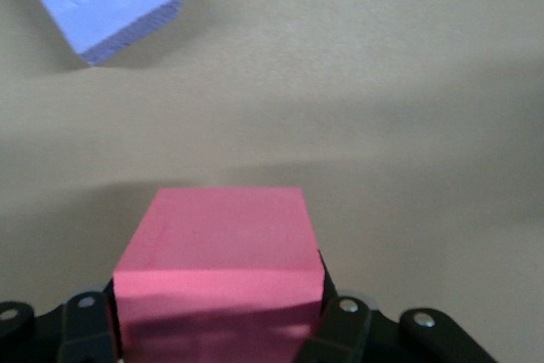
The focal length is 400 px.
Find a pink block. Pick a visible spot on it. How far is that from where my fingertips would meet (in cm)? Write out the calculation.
Where the fingertips would meet: at (227, 277), depth ≈ 16.4 cm
Pink block: at (220, 271), depth ≈ 11.1 cm
Forward = object depth - fingertip depth = 11.1 - 16.4 = -5.3 cm
Right of the fingertips ≈ 0.2 cm
Down from the fingertips ≈ -2.2 cm
Straight-line distance = √(forward² + right² + down²) = √((-5.3)² + 0.2² + (-2.2)²) = 5.7 cm
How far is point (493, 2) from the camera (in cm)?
31.2
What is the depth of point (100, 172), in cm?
24.6
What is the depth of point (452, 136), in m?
0.312
